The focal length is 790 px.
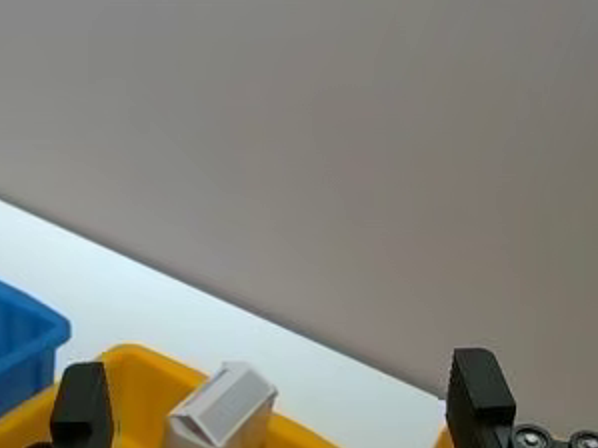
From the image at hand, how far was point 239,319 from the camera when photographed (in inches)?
26.51

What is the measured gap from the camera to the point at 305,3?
58.1 cm

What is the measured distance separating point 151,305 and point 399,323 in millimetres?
210

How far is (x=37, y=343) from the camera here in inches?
18.75

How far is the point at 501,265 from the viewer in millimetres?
578

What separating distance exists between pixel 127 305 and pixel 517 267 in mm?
316

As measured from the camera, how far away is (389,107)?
1.894ft

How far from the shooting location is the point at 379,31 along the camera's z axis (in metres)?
0.563

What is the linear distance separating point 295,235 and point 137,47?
203 mm

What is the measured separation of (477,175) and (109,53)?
0.324 m

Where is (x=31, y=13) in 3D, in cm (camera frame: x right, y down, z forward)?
(-23.6, -18.5, 69.7)

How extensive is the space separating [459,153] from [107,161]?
0.321 meters

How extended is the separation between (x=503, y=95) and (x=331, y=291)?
0.682ft

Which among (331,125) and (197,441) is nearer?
(197,441)

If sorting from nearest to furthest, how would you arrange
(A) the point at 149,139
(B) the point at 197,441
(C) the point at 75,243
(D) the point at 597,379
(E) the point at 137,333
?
(B) the point at 197,441 < (D) the point at 597,379 < (E) the point at 137,333 < (A) the point at 149,139 < (C) the point at 75,243

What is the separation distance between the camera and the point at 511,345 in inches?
23.34

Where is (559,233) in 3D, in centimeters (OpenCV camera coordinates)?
(17.7, 0.7, 55.1)

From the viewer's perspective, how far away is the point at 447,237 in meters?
0.589

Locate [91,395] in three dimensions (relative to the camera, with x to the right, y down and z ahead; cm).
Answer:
(-4.5, 3.7, 16.4)

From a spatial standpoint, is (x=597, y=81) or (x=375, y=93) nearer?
(x=597, y=81)

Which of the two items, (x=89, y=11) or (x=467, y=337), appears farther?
(x=89, y=11)

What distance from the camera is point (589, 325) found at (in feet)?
1.845

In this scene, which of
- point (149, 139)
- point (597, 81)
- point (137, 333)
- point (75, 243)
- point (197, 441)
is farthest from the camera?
point (75, 243)
